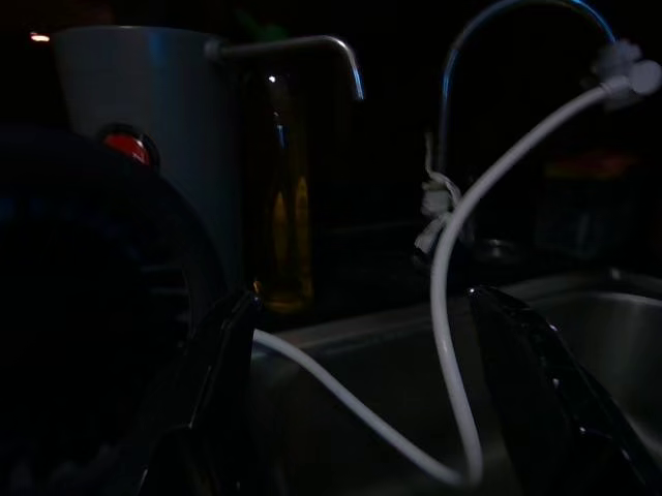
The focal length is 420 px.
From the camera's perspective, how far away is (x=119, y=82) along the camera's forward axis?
27.5cm

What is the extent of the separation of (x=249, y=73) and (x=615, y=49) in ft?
1.107

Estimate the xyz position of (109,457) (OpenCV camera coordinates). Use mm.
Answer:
(-89, 84, 166)

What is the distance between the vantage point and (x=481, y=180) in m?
0.364

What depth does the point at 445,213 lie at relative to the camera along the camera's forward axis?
1.526 ft

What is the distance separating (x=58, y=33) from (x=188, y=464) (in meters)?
0.316

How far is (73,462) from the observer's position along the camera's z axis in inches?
6.31

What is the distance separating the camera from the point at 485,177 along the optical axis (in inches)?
14.37

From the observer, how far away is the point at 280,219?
1.309ft

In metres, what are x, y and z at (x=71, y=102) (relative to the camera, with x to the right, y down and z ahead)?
(-0.183, -0.100, 0.292)

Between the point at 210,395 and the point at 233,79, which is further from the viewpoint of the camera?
the point at 233,79

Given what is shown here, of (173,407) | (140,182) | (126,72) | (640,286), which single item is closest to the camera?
(173,407)

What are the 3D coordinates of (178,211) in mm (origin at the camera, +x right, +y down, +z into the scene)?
(-71, -16, 192)

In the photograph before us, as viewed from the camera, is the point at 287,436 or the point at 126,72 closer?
the point at 126,72

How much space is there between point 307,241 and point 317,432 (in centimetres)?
18.0

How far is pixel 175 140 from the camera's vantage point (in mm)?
296

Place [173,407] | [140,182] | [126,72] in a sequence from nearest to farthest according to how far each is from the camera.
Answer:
[173,407] → [140,182] → [126,72]

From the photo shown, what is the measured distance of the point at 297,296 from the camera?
0.425m

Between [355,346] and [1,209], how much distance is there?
1.019 feet

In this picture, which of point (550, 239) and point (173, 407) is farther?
point (550, 239)

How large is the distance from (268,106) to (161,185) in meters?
0.205

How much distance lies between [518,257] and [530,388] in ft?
1.663

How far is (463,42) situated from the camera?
41.0cm
